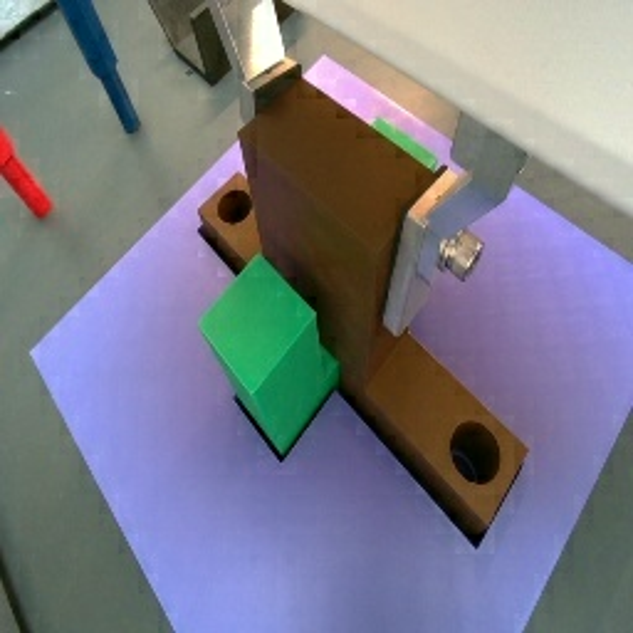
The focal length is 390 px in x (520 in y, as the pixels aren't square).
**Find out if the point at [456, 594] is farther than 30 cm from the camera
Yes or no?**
no

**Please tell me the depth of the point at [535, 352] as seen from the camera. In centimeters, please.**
17.5 cm

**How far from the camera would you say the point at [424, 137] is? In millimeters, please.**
230 mm

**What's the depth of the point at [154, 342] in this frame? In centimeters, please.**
19.9 cm

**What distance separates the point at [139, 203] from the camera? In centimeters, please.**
31.1 cm

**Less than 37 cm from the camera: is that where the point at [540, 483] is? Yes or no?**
yes

